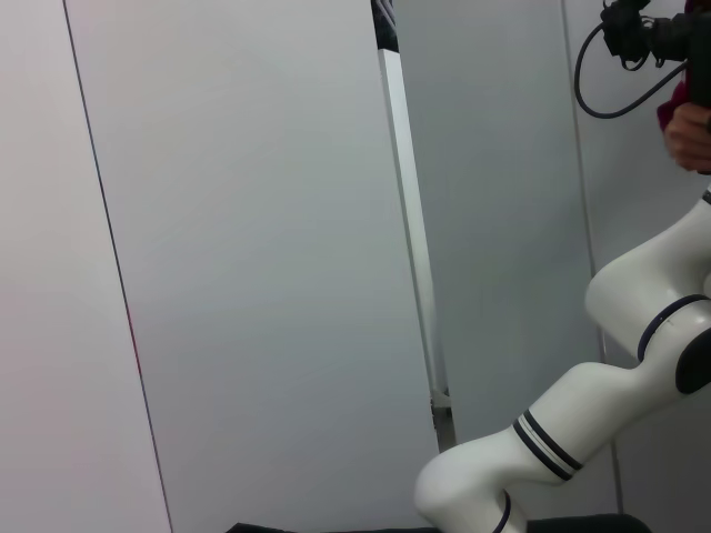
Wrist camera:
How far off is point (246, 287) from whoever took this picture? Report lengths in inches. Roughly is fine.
Around 36 inches

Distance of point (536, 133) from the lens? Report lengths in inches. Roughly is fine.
Around 54 inches

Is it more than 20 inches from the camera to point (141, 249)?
Yes

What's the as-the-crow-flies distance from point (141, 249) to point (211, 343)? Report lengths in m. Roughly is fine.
Around 0.16 metres

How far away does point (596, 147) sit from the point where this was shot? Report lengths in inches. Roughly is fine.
Around 52 inches

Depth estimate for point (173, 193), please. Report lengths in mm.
Around 900 millimetres

